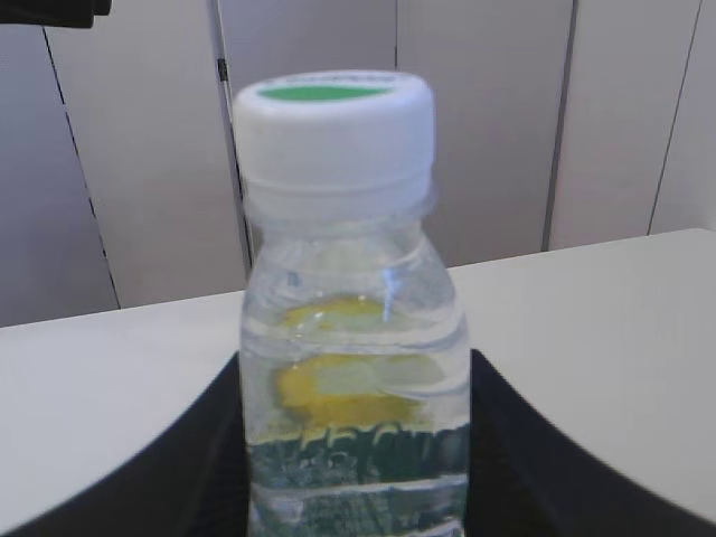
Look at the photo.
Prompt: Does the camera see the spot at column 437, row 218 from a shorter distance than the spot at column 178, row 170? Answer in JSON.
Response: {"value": false}

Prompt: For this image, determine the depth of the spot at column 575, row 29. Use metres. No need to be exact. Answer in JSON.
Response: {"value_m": 1.3}

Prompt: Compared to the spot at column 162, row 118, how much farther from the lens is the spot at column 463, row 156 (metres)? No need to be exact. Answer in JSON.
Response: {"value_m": 0.2}

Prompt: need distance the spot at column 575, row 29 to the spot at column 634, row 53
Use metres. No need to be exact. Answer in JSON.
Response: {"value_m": 0.2}

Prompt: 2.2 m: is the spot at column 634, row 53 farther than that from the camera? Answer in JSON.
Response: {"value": false}

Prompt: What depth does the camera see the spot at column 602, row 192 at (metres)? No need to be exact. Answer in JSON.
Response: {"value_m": 1.3}

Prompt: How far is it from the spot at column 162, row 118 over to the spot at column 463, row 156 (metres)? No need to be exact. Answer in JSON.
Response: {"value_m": 0.7}

